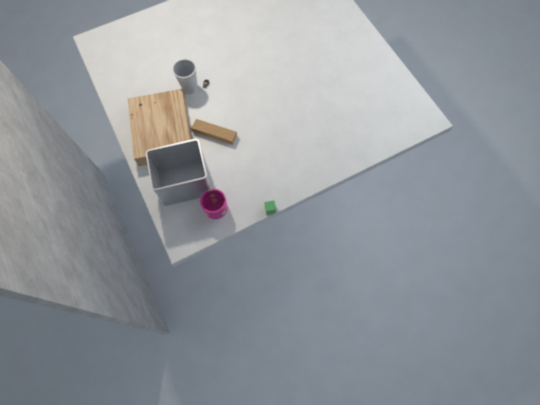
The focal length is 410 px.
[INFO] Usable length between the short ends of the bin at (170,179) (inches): 5
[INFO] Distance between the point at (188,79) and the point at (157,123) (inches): 6
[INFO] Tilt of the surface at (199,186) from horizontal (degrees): 90
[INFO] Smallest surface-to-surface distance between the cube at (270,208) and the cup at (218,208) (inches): 4
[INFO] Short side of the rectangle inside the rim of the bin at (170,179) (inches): 5
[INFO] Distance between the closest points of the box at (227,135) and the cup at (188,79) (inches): 4
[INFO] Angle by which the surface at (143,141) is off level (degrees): 0
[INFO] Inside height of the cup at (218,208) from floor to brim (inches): 2
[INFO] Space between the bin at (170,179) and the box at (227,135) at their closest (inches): 3
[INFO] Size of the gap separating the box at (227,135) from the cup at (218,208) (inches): 7
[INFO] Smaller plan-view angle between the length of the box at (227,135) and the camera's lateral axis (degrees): 20
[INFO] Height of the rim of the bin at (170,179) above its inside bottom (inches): 4
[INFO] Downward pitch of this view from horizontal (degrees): 69
